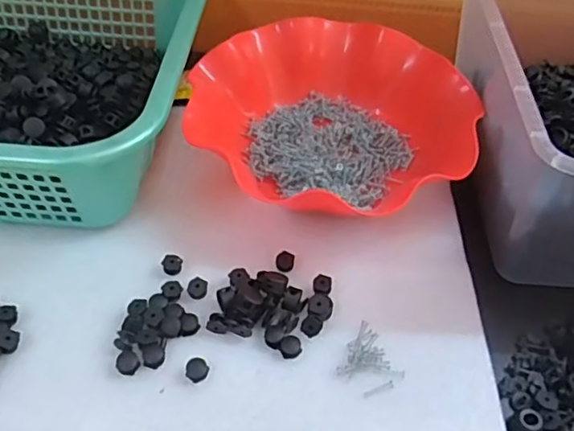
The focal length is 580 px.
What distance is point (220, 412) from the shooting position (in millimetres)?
347

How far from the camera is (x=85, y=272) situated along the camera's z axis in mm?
406

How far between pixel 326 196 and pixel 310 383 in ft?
0.409

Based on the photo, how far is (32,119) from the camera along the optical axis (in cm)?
46.4

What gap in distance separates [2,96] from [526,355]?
0.452 m

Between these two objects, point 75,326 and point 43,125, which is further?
point 43,125

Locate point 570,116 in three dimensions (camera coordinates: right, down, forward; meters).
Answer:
(0.224, -0.078, 0.458)

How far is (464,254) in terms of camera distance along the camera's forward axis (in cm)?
43.8

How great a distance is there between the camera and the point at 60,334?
374 mm

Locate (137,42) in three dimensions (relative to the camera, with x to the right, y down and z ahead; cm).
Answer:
(-15.1, -17.5, 58.6)

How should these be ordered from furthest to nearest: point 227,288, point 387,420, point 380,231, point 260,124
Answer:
point 260,124
point 380,231
point 227,288
point 387,420

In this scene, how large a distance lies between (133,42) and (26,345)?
1.105 feet

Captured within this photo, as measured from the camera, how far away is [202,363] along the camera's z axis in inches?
14.26

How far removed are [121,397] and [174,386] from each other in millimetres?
32

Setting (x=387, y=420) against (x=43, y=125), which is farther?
(x=43, y=125)

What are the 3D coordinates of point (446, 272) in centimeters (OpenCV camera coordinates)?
(11.7, 4.2, 42.5)

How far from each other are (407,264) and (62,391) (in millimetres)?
248

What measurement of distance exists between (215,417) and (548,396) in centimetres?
21.0

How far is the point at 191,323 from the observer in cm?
38.1

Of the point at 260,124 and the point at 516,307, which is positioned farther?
the point at 260,124

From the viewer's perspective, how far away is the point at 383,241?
1.446 ft

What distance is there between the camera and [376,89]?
20.58 inches

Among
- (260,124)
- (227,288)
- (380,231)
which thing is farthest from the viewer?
(260,124)
